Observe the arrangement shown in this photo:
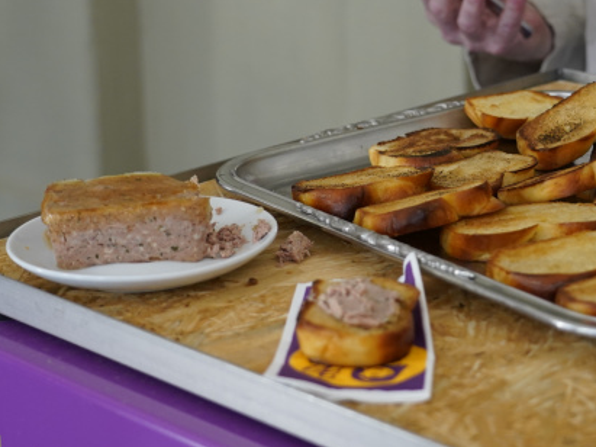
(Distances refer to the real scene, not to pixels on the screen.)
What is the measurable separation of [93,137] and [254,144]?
1.75ft

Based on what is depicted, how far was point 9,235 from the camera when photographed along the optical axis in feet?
3.57

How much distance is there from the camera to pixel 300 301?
0.89 meters

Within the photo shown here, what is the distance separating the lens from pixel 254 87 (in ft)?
11.4

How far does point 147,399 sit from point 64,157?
2997mm

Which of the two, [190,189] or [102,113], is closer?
[190,189]

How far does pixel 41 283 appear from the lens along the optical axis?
1.00 m

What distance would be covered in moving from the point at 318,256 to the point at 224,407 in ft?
0.81

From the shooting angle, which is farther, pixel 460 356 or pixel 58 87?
pixel 58 87

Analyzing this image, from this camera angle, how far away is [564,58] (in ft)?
6.40

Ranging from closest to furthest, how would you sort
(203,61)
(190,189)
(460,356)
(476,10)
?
1. (460,356)
2. (190,189)
3. (476,10)
4. (203,61)

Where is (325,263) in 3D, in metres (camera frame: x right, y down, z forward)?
(0.03, 0.04, 1.02)

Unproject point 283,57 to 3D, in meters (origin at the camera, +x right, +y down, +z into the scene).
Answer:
(-0.04, -0.50, 3.33)

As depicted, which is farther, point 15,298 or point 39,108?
point 39,108

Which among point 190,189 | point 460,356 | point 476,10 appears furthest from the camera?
point 476,10

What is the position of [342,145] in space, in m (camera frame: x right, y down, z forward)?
(0.05, -0.09, 1.31)

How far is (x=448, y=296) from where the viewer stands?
0.93m

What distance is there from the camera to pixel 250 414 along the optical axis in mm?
781

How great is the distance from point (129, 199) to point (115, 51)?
2.72 metres

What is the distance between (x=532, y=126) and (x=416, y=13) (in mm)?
1676

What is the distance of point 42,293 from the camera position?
92cm

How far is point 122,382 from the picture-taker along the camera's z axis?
0.88 meters

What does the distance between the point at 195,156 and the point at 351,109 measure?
2.53 ft
